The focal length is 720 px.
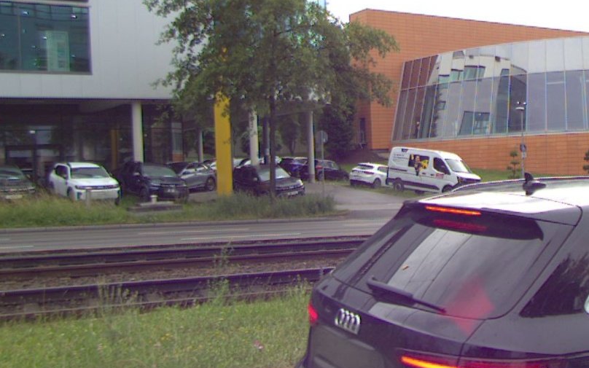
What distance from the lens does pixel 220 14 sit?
25216 millimetres

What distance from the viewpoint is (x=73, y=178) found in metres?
29.2

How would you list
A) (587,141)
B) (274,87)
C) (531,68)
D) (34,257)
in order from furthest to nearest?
(531,68), (587,141), (274,87), (34,257)

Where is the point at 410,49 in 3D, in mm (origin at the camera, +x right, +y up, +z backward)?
(10774, 12015, -65666)

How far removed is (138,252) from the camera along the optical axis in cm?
1275

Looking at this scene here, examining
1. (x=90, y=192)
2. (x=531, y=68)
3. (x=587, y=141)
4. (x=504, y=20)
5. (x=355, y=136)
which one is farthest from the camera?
(x=504, y=20)

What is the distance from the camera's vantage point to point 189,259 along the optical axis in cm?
1157

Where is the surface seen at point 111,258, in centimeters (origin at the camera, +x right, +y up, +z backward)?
(-295, -116, -1257)

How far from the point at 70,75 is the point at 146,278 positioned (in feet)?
85.6

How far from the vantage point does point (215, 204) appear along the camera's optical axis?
2548 cm

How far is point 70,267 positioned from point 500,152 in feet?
154

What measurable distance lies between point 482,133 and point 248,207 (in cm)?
3386

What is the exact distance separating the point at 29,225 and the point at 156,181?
864 cm

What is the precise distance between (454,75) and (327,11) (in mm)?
35441

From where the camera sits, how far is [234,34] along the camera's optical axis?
81.8 ft

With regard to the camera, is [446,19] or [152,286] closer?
[152,286]

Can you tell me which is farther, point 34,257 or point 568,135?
point 568,135

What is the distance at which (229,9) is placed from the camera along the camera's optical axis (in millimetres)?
28143

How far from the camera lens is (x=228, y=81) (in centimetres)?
2390

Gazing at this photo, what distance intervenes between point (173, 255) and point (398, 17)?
57.1 metres

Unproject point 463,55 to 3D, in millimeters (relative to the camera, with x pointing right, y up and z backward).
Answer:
(14051, 10255, -57957)

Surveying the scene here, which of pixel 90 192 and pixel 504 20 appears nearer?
pixel 90 192

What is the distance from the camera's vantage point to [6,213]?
22.8m
